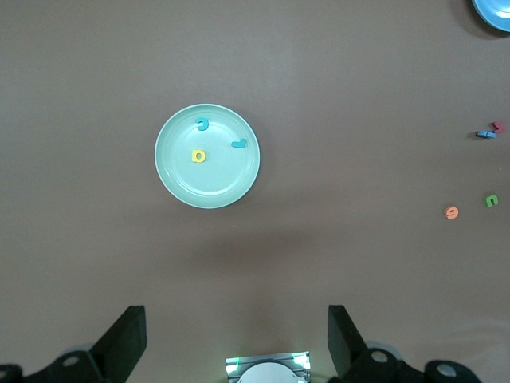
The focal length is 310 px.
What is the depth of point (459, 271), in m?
0.689
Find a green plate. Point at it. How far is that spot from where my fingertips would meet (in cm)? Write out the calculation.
Where the fingertips would meet: pixel (238, 311), depth: about 16.4 cm
Green plate: pixel (219, 187), depth: about 61.2 cm
Forward = object depth - fingertip depth = 61.2 - 16.4 = 44.8 cm
Right of the fingertips: about -6.5 cm
Down from the fingertips: about -7.8 cm
Total distance = sqrt(forward^2 + right^2 + down^2) = sqrt(44.8^2 + (-6.5)^2 + (-7.8)^2) = 45.9 cm
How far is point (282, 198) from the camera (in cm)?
63.2
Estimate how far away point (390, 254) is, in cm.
67.1
